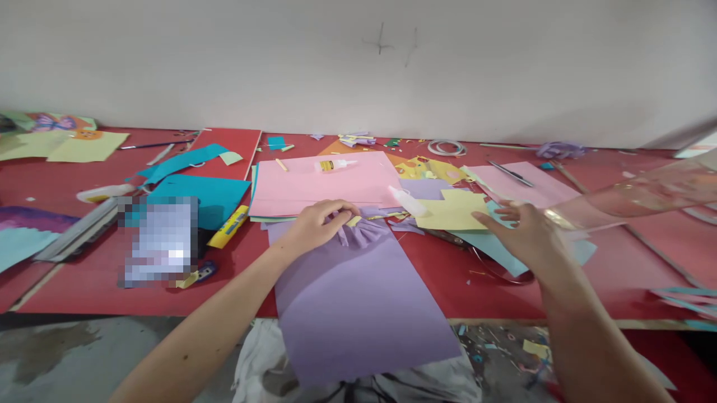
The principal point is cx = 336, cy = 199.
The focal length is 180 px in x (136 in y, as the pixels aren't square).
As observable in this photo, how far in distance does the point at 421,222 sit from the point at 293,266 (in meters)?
0.240

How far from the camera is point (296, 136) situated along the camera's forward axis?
51.6cm

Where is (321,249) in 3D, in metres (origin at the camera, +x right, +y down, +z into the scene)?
(-0.025, 0.109, 0.291)

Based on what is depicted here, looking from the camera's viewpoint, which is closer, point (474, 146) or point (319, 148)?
point (319, 148)

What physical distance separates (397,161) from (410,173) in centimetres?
5.7

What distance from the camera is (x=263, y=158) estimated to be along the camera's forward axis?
443 mm

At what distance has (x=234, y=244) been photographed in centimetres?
29.2

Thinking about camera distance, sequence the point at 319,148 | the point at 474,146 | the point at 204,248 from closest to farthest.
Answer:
the point at 204,248, the point at 319,148, the point at 474,146

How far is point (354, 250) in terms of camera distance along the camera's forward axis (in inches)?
11.07

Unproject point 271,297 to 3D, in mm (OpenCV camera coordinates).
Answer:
(-90, 180, 243)

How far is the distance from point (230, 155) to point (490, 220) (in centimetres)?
55.6

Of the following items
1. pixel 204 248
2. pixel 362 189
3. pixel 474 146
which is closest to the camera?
pixel 204 248

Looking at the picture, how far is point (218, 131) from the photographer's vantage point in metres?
0.485

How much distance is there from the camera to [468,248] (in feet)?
0.952

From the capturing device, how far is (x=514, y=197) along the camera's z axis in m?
0.389

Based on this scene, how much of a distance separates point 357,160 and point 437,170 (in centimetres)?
20.1

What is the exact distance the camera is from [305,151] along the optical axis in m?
0.465

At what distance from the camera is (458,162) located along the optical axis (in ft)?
1.536

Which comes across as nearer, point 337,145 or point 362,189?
point 362,189

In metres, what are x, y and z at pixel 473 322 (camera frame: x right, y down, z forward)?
(0.182, 0.217, 0.235)

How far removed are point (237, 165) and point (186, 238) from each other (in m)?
0.226

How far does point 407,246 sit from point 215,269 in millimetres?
306

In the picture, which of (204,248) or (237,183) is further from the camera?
(237,183)
